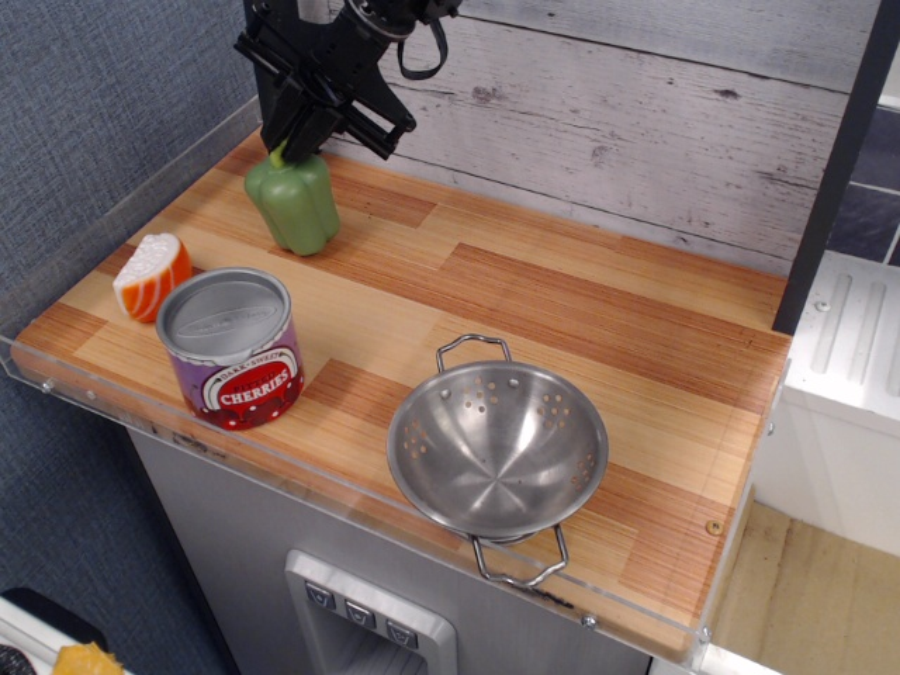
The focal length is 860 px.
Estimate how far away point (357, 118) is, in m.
0.473
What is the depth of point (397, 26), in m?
0.423
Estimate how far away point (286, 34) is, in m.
0.442
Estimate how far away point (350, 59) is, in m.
0.438
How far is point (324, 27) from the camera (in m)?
0.464
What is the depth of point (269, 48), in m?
0.457
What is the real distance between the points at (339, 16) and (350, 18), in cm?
0.6
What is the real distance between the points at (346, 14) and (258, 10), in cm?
5.2
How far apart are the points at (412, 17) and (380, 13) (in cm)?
2.0
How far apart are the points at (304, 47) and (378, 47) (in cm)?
4.4
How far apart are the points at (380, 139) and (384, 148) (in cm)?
0.6
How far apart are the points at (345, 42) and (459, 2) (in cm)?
6.1
